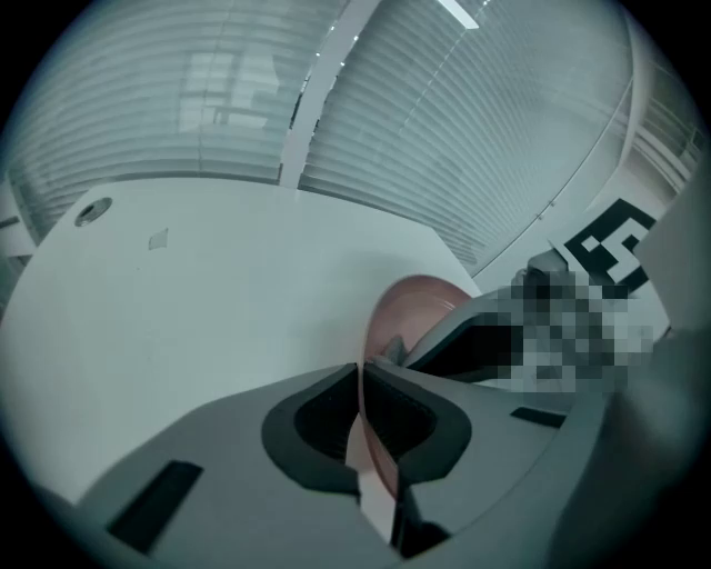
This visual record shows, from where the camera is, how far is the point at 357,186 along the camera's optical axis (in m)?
0.319

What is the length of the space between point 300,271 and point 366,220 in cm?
17.5

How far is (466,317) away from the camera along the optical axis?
0.111 metres

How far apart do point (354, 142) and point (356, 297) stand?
0.896 ft

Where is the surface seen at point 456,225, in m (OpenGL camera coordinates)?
(0.333, 0.196, -0.496)

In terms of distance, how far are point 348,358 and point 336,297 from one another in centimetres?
6.2

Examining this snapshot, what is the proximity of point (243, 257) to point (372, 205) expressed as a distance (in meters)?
0.308

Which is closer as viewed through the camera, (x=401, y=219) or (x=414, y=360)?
(x=414, y=360)

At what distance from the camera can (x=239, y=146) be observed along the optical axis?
186 mm

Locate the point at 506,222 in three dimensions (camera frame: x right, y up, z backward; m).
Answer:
(0.639, 0.260, -0.551)

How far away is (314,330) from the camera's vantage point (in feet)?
0.457

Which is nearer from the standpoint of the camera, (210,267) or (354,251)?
(210,267)

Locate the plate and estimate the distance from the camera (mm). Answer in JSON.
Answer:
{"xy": [420, 303], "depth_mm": 187}

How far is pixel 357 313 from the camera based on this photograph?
16.8 centimetres

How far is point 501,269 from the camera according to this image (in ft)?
2.952

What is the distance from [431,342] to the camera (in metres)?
0.113

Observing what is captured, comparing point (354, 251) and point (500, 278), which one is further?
point (500, 278)

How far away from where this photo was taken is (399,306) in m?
0.172
